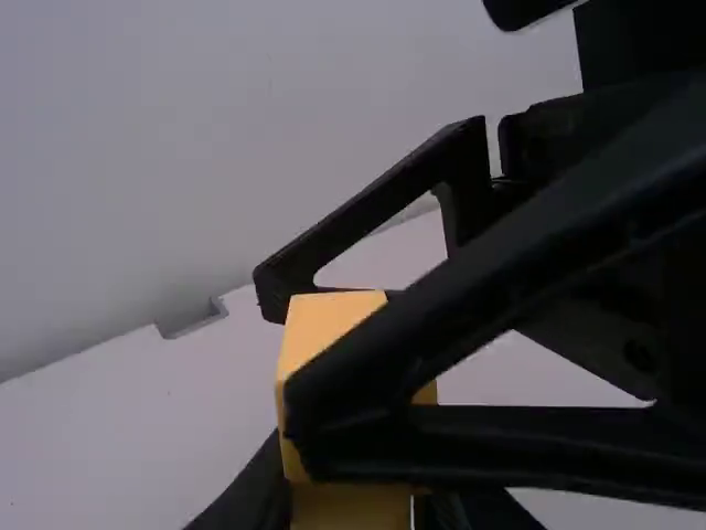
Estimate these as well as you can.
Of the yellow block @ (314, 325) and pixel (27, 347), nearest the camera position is the yellow block @ (314, 325).
